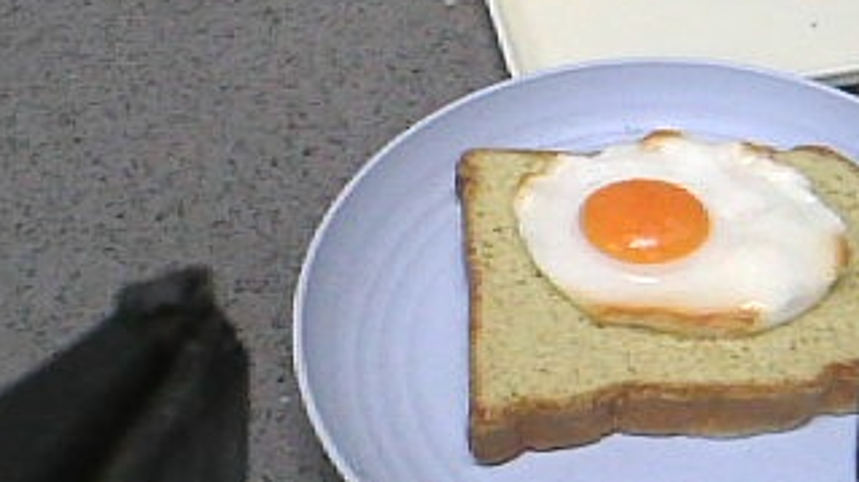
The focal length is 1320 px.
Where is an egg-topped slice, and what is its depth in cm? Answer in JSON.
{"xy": [671, 230], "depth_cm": 40.2}
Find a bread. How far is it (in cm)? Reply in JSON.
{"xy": [564, 378], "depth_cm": 37.1}
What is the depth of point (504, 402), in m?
0.365
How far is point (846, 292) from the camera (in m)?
0.396
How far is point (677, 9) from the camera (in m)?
0.562
